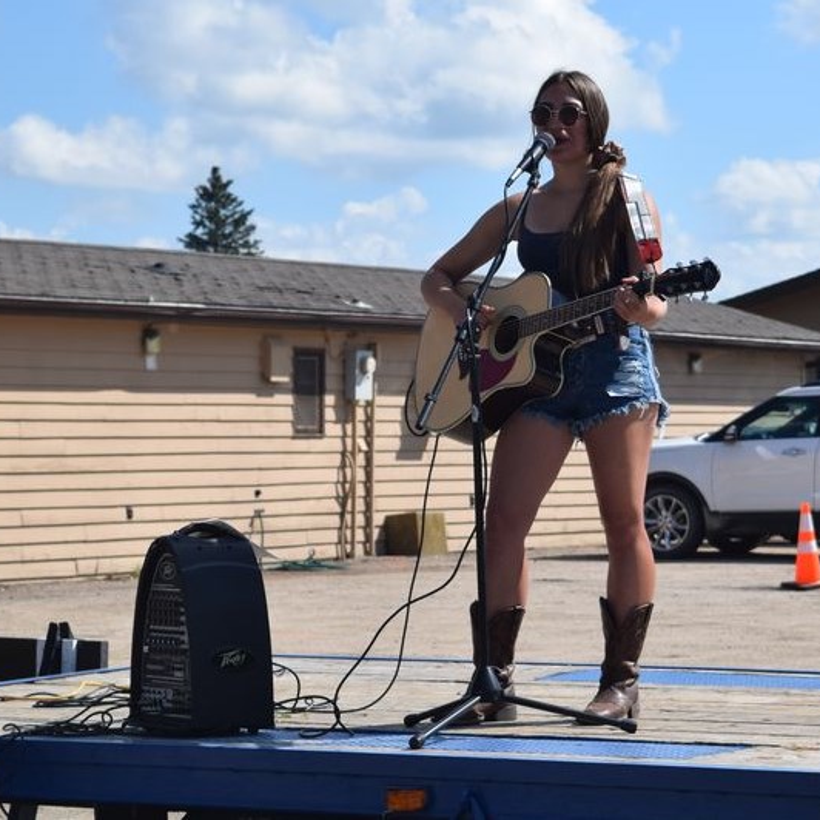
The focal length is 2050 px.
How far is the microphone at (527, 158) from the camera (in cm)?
546.5
